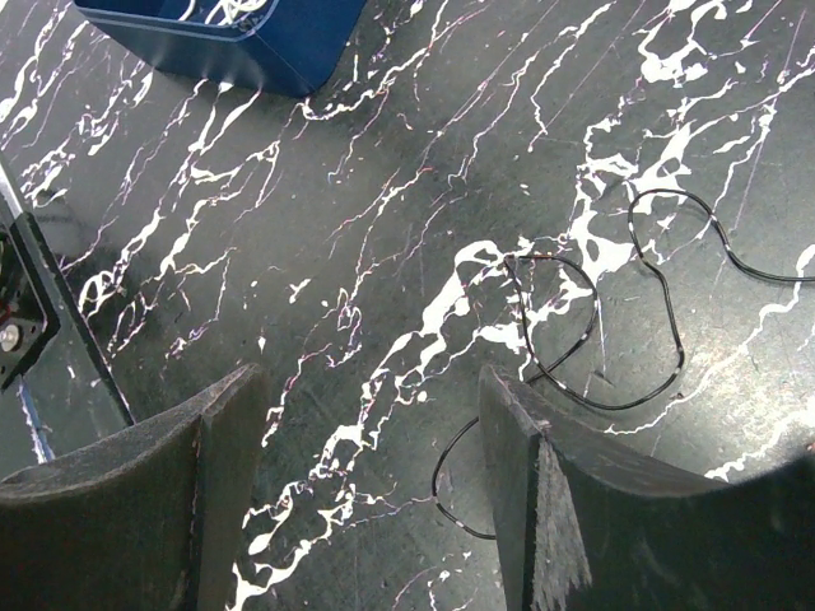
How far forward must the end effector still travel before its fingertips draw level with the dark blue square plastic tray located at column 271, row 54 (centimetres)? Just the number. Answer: 20.3
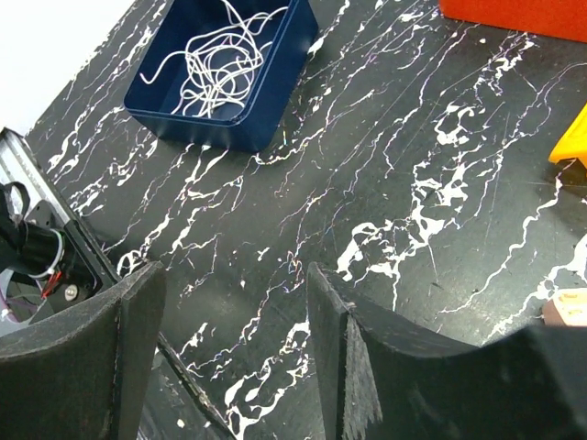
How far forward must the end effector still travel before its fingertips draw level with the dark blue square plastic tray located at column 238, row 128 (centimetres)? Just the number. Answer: 24.5
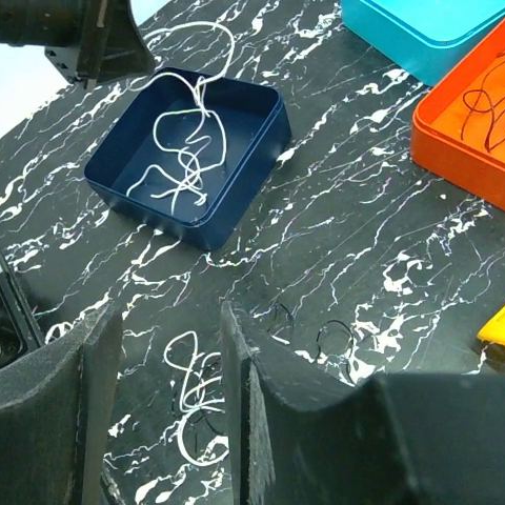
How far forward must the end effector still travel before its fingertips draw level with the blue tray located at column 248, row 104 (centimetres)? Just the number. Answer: 40.5
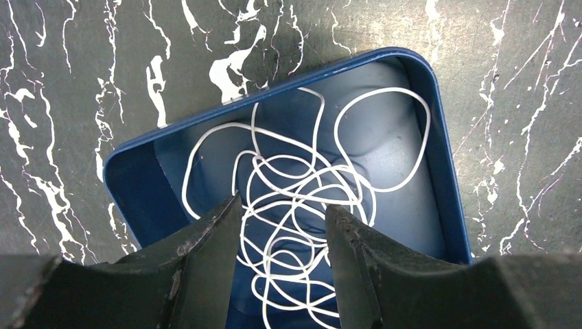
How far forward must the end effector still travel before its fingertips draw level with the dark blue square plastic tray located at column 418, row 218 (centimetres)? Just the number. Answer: 2.5
